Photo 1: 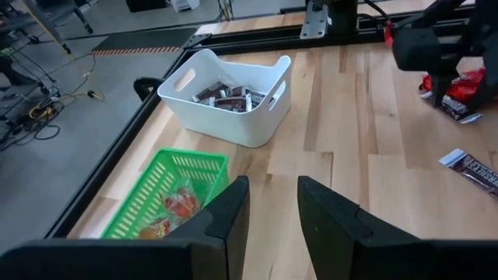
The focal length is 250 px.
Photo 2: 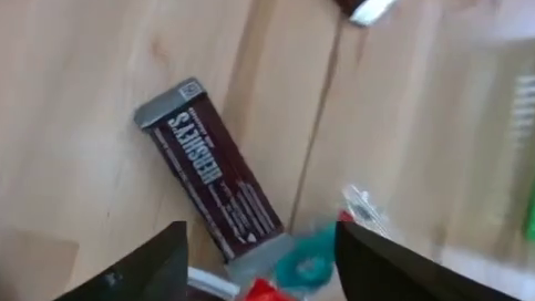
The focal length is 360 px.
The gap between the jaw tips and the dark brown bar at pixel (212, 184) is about 2.0 in.
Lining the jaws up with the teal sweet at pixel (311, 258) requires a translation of 0.9 in right and 1.4 in down.
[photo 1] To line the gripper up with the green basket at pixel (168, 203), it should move 4.5 in left and 5.0 in down.
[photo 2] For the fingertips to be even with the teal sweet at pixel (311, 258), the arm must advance 1.8 in.
